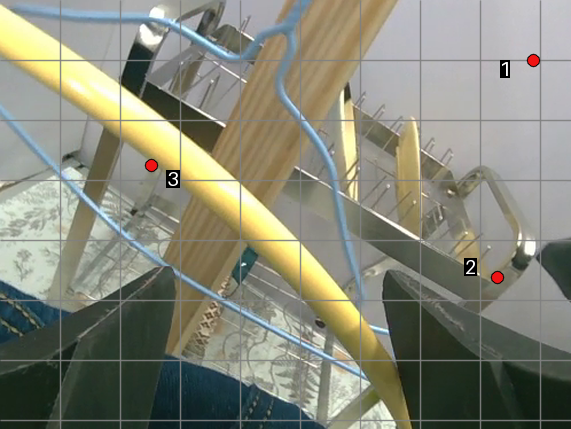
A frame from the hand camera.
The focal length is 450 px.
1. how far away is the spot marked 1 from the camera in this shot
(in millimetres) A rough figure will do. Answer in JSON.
{"estimate_mm": 541}
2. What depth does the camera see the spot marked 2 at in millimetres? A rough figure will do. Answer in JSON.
{"estimate_mm": 418}
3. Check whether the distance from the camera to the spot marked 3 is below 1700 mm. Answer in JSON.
{"estimate": true}
